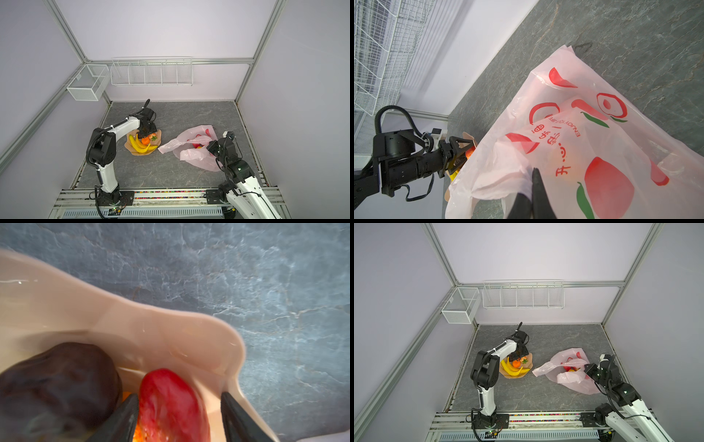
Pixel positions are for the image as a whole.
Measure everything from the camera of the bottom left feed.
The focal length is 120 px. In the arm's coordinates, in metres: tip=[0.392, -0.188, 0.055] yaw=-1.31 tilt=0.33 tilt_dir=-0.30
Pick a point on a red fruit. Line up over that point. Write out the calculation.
Red fruit: pixel (170, 403)
Going straight down, the gripper lands at: (176, 401)
Error right in the image: about -0.004 m
Error up in the image: about 0.004 m
Image right, in the arm's axes = (cos(yaw), sin(yaw)) = (cos(-1.31), sin(-1.31)) = (0.258, -0.966)
Image up, in the arm's axes = (-sin(yaw), cos(yaw)) = (0.966, 0.258)
Move = error right * image right + error up * image up = -0.004 * (0.258, -0.966) + 0.004 * (0.966, 0.258) = (0.003, 0.005) m
New position = tip + move = (0.392, -0.188) + (0.003, 0.005) = (0.395, -0.183) m
Length of the move = sqrt(0.003^2 + 0.005^2) = 0.006 m
Lined up to begin with (within 0.02 m)? 0.006 < 0.02, so yes
